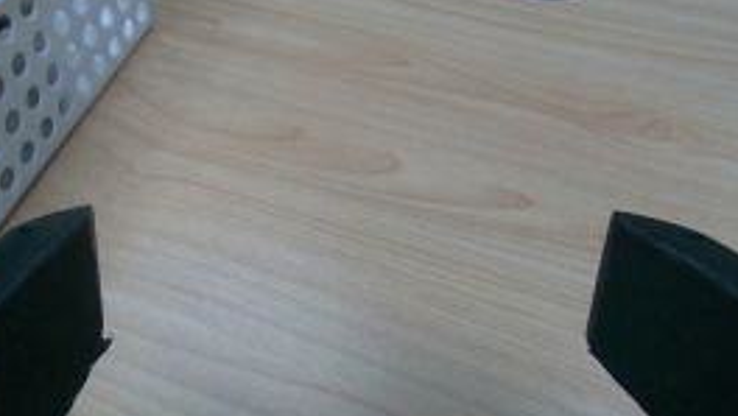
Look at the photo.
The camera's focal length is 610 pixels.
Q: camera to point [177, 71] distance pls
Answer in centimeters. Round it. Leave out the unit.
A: 27
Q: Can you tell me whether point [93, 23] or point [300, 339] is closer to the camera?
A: point [300, 339]
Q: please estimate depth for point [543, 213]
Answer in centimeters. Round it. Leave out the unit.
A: 23
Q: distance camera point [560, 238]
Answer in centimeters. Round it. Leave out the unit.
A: 22
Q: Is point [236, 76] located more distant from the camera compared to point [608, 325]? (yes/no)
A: Yes
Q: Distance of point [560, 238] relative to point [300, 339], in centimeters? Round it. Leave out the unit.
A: 10
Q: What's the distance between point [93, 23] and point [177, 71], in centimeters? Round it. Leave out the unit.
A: 5
